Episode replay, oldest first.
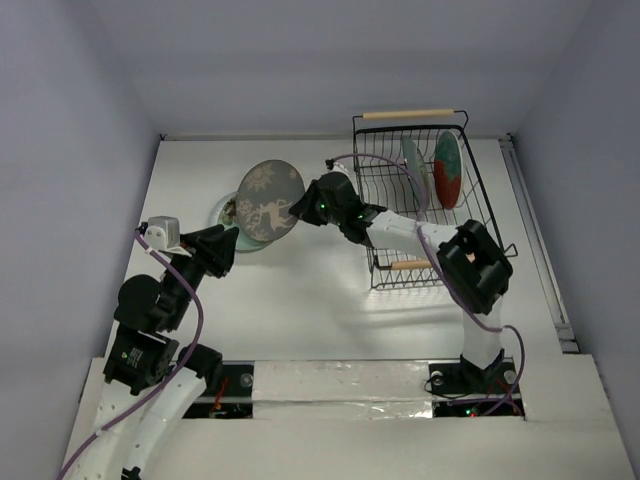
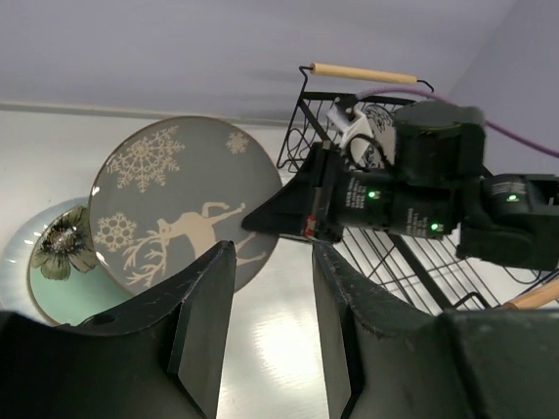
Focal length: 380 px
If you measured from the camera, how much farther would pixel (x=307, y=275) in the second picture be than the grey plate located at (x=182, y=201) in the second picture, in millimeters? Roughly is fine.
156 millimetres
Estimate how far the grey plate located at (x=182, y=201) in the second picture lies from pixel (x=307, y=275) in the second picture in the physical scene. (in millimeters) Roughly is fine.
238 millimetres
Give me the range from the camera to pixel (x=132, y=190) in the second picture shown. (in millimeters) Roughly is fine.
398 millimetres
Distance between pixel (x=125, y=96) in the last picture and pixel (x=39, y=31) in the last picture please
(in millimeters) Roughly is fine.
155 millimetres
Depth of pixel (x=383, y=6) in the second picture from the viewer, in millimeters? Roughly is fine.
721 millimetres
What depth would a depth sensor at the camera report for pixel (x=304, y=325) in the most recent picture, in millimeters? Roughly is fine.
507 millimetres
